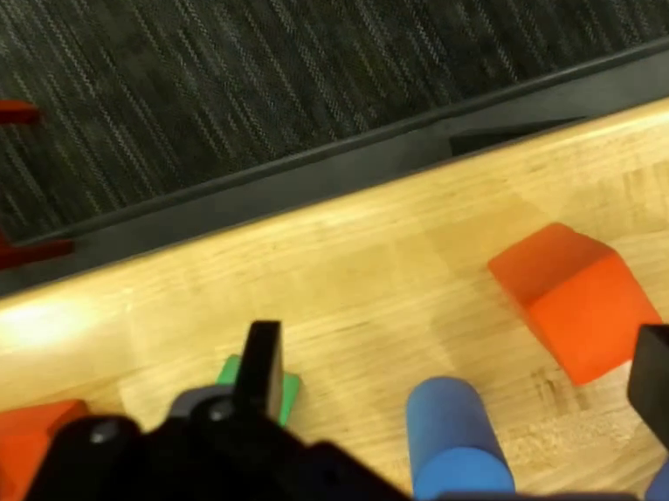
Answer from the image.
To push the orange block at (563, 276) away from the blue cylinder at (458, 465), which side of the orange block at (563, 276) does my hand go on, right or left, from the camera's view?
left
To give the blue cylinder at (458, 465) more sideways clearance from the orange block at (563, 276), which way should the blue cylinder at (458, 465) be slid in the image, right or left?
left
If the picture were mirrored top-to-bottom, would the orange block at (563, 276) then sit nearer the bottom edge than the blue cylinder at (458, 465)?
yes
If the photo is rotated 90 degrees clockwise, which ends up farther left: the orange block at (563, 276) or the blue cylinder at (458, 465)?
the blue cylinder
